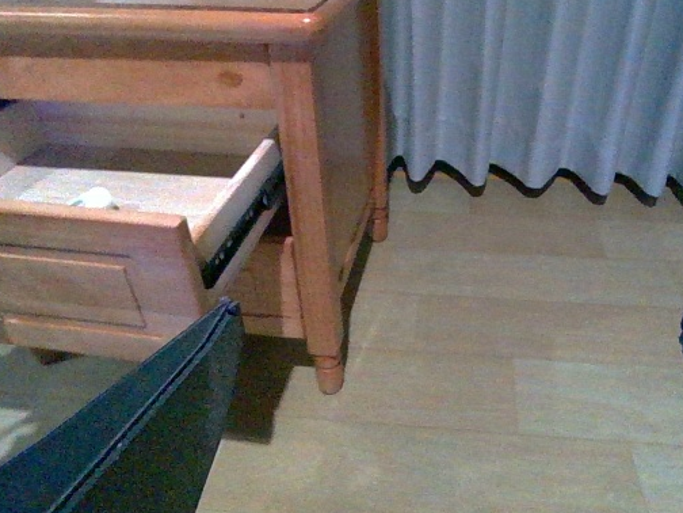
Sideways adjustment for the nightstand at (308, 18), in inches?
left by 3.7 inches
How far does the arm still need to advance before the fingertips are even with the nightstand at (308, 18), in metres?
0.372 metres
